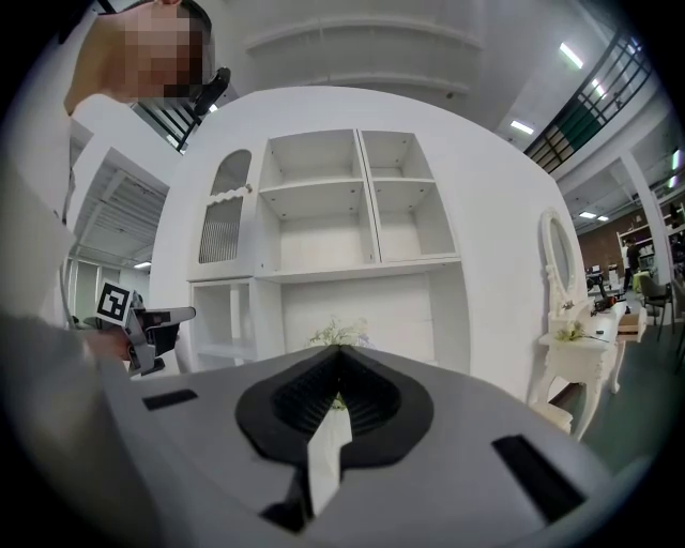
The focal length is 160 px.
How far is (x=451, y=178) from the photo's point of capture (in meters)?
0.811

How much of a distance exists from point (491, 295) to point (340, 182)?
944 mm

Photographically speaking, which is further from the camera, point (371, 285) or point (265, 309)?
point (371, 285)

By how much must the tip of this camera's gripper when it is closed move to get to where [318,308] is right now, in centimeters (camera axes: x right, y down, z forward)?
(-10.5, 12.0, 62.2)

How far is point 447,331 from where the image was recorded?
0.569m

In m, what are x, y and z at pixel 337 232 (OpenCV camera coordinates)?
(-0.024, -0.183, 0.756)

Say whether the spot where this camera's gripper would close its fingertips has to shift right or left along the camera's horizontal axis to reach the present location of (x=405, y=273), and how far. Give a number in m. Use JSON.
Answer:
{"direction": "right", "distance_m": 0.276}

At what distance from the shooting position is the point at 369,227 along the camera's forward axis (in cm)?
51.8

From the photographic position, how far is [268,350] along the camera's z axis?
51.0 centimetres

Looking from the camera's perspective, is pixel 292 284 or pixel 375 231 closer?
pixel 375 231

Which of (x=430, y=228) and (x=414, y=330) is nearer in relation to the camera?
(x=430, y=228)

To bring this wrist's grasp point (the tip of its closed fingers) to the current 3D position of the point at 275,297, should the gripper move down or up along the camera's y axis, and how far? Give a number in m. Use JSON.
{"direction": "down", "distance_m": 0.053}

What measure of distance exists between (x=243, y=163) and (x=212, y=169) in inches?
6.96

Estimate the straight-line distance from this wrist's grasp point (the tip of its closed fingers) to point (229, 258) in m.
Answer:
0.538

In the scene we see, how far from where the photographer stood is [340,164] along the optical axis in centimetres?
79.4

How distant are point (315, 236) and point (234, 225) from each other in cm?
35.8

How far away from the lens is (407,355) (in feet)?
2.208

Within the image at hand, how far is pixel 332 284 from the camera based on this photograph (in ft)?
2.448

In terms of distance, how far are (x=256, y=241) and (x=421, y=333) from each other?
2.590 ft

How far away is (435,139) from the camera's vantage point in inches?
34.54

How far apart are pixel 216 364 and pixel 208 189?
73.1 centimetres

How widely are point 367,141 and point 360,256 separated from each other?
21.79 inches

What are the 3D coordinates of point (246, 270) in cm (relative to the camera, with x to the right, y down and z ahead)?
(-30.2, -0.3, 46.6)

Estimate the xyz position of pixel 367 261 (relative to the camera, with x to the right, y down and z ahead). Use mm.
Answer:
(96, -37, 619)

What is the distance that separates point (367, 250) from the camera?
23.60 inches
